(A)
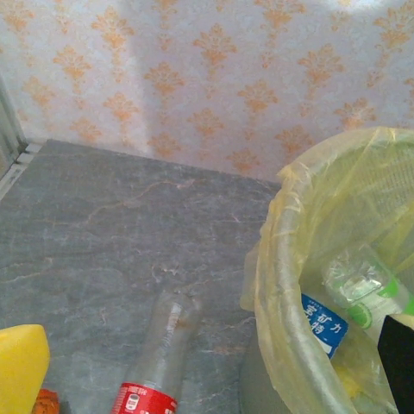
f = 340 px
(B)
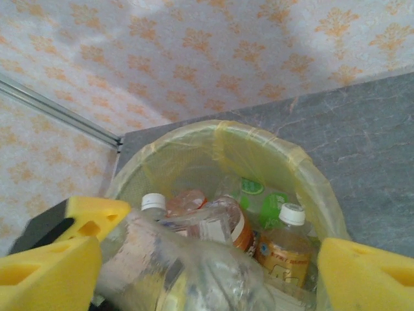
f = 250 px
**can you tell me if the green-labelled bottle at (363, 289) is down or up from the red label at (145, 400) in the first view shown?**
up

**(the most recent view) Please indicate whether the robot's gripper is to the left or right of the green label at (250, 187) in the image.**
left

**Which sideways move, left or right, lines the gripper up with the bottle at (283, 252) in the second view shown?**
right

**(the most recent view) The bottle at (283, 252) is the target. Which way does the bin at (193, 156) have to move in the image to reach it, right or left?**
right

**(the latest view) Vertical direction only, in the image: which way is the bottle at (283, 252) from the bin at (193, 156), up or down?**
down

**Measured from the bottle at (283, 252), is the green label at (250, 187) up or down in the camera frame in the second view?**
up

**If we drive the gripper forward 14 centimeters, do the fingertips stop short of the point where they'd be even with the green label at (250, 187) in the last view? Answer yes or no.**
yes

